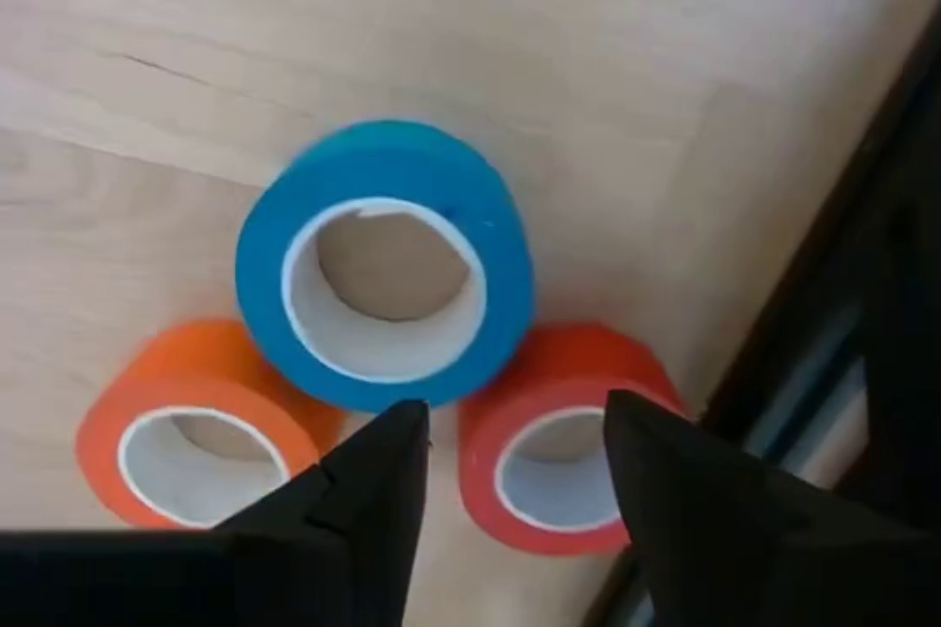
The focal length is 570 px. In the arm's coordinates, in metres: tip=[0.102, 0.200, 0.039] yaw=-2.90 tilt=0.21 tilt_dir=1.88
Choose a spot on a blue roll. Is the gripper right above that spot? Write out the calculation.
Blue roll: at (391, 166)
Spot straight below the gripper: (507, 357)
Offset right in the picture ~ -0.023 m
Offset up in the picture ~ 0.042 m
Picture right, in the arm's axes = (cos(yaw), sin(yaw)) = (cos(-2.90), sin(-2.90)) = (-0.971, -0.239)
Picture up, in the arm's axes = (-sin(yaw), cos(yaw)) = (0.239, -0.971)
Move = offset right * picture right + offset up * picture up = -0.023 * (-0.971, -0.239) + 0.042 * (0.239, -0.971) = (0.032, -0.035) m
Goal = tip + move = (0.102, 0.200) + (0.032, -0.035) = (0.134, 0.165) m
Length of the move = sqrt(0.032**2 + (-0.035)**2) = 0.047 m
Lined up (within 0.02 m)? 0.047 >= 0.02, so no
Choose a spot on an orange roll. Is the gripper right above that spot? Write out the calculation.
Orange roll: at (169, 486)
Spot straight below the gripper: (507, 357)
Offset right in the picture ~ -0.088 m
Offset up in the picture ~ -0.045 m
Picture right, in the arm's axes = (cos(yaw), sin(yaw)) = (cos(-2.90), sin(-2.90)) = (-0.971, -0.239)
Picture up, in the arm's axes = (-sin(yaw), cos(yaw)) = (0.239, -0.971)
Move = offset right * picture right + offset up * picture up = -0.088 * (-0.971, -0.239) + (-0.045) * (0.239, -0.971) = (0.075, 0.065) m
Goal = tip + move = (0.102, 0.200) + (0.075, 0.065) = (0.177, 0.265) m
Length of the move = sqrt(0.075**2 + 0.065**2) = 0.099 m
Lined up (within 0.02 m)? 0.099 >= 0.02, so no
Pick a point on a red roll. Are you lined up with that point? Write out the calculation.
Red roll: at (541, 504)
Spot straight below the gripper: (507, 357)
Offset right in the picture ~ 0.011 m
Offset up in the picture ~ -0.050 m
Picture right, in the arm's axes = (cos(yaw), sin(yaw)) = (cos(-2.90), sin(-2.90)) = (-0.971, -0.239)
Picture up, in the arm's axes = (-sin(yaw), cos(yaw)) = (0.239, -0.971)
Move = offset right * picture right + offset up * picture up = 0.011 * (-0.971, -0.239) + (-0.050) * (0.239, -0.971) = (-0.023, 0.046) m
Goal = tip + move = (0.102, 0.200) + (-0.023, 0.046) = (0.079, 0.246) m
Length of the move = sqrt((-0.023)**2 + 0.046**2) = 0.051 m
Lined up (within 0.02 m)? 0.051 >= 0.02, so no
